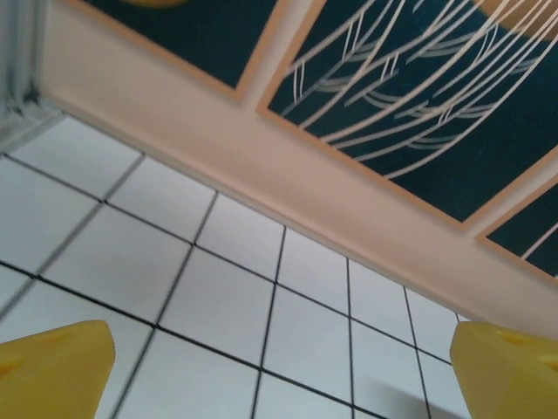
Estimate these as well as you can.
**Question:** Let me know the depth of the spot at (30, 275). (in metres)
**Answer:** 0.265m

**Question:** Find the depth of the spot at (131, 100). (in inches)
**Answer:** 16.5in

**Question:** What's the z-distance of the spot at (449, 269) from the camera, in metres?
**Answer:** 0.516m

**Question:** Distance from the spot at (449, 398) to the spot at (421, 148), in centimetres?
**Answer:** 29.3cm

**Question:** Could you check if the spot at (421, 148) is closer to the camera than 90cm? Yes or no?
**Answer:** Yes

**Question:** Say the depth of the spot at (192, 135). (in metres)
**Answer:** 0.436m

